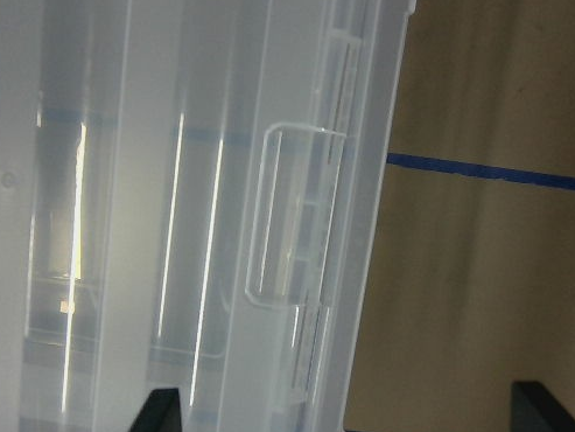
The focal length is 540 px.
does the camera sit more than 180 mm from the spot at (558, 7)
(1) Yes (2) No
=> (1) Yes
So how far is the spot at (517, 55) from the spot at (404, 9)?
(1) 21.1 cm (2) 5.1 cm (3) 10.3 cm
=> (1) 21.1 cm
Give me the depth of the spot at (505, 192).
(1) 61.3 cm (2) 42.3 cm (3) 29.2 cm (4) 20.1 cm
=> (2) 42.3 cm
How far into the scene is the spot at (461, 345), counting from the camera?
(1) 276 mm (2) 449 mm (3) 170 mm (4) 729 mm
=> (2) 449 mm
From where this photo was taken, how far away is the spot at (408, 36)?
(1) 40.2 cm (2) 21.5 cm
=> (1) 40.2 cm
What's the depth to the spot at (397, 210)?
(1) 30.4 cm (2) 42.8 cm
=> (2) 42.8 cm
